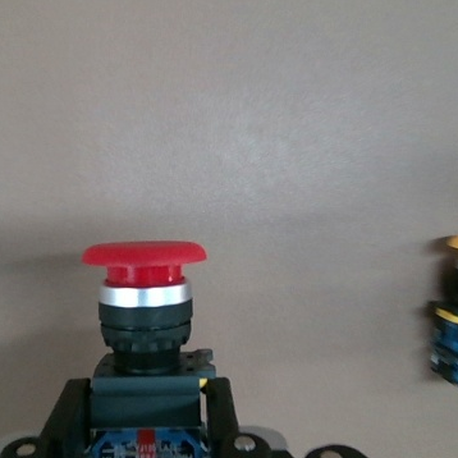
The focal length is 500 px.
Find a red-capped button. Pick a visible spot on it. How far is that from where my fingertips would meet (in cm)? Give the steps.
Where the fingertips would meet: pixel (146, 404), depth ≈ 16.4 cm
Red-capped button: pixel (138, 264), depth ≈ 14.9 cm
Ahead = object depth - fingertip depth = 14.9 - 16.4 = -1.5 cm
Right of the fingertips ≈ -0.1 cm
Down from the fingertips ≈ -4.8 cm
Distance = √(ahead² + right² + down²) = √((-1.5)² + (-0.1)² + (-4.8)²) = 5.0 cm
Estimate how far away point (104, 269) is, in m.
0.26
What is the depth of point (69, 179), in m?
0.25
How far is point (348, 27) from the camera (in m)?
0.26
